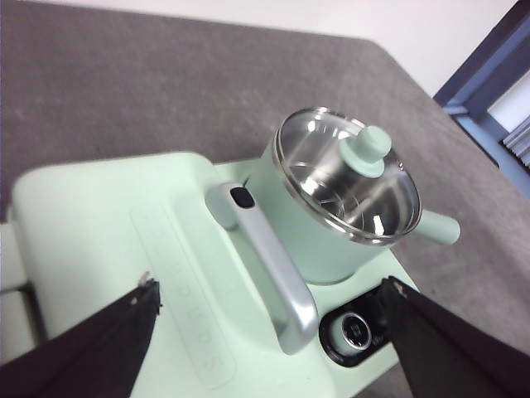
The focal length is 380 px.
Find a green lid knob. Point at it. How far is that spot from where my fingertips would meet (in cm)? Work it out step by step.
Where the fingertips would meet: at (274, 289), depth ≈ 12.3 cm
Green lid knob: at (363, 151), depth ≈ 32.6 cm
Ahead = object depth - fingertip depth = 32.6 - 12.3 = 20.3 cm
Right of the fingertips ≈ 7.9 cm
Down from the fingertips ≈ -7.1 cm
Straight-line distance = √(ahead² + right² + down²) = √(20.3² + 7.9² + (-7.1)²) = 22.9 cm
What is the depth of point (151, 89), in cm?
51.9
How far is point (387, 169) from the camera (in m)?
0.372
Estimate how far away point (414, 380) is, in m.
0.101
